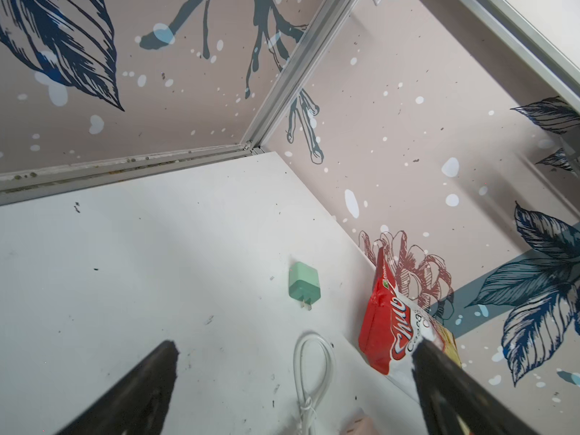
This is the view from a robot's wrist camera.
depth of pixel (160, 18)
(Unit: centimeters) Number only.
26.9

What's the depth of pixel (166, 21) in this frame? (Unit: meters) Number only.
0.276

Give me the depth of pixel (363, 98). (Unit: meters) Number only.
0.494

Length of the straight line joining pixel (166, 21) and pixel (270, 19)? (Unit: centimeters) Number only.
17.5

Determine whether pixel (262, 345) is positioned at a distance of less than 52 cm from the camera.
yes

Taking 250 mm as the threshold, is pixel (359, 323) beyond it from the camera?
yes

